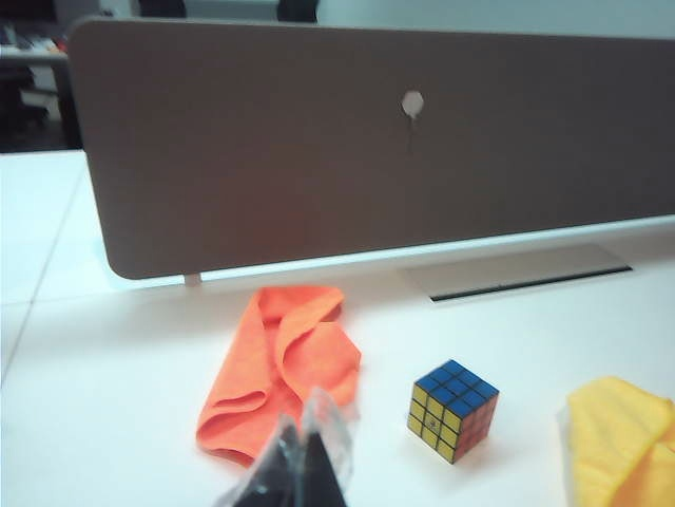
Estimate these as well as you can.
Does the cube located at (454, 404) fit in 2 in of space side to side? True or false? false
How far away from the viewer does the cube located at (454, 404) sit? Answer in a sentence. The distance from the camera to the cube located at (454, 404) is 17.0 in.
